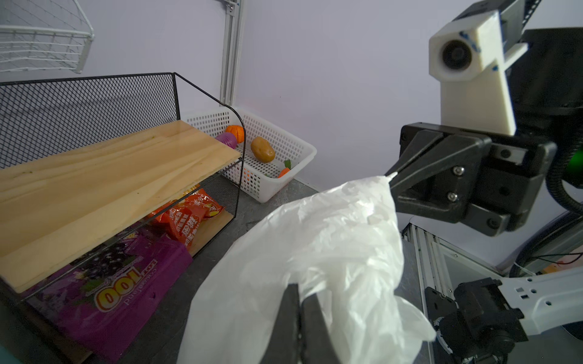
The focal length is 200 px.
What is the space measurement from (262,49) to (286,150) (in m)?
0.29

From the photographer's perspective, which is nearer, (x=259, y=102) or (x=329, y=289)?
(x=329, y=289)

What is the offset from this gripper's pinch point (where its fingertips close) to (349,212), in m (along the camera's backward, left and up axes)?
(-0.024, -0.032, 0.033)

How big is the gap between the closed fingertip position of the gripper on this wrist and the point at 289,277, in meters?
0.008

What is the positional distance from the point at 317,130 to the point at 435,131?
0.51 m

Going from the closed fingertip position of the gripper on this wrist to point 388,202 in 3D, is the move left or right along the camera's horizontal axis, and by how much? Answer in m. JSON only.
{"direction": "right", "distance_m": 0.059}

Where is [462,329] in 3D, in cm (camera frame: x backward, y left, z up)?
(-36.7, -30.1, -25.2)

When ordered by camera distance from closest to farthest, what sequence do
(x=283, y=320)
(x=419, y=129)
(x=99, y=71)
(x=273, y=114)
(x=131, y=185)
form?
(x=283, y=320) → (x=419, y=129) → (x=131, y=185) → (x=99, y=71) → (x=273, y=114)

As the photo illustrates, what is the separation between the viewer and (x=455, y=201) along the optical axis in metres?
0.16

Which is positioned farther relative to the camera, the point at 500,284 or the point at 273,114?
the point at 273,114

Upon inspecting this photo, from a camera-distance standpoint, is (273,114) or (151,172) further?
(273,114)

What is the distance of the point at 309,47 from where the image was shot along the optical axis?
572 mm

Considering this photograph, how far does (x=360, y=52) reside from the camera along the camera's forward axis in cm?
53.3

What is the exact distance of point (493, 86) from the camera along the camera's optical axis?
136 mm

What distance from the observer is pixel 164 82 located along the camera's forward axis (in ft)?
1.18

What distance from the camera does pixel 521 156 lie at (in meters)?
0.14

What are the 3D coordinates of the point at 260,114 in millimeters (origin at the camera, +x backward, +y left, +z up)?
(-713, 121, 210)

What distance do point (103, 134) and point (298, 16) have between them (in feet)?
1.70

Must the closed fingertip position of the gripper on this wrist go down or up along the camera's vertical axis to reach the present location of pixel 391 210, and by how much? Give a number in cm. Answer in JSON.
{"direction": "up", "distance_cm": 3.3}

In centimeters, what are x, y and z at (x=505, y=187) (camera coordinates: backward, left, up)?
(-15.2, -15.7, -0.5)

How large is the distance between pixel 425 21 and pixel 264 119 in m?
0.49

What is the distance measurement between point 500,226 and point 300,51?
59.0 cm

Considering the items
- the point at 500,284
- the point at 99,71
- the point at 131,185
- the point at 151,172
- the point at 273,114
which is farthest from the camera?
the point at 273,114

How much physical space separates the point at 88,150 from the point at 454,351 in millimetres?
678

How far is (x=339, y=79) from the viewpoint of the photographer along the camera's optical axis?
57.8 cm

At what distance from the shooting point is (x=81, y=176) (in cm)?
24.9

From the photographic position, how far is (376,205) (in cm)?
12.4
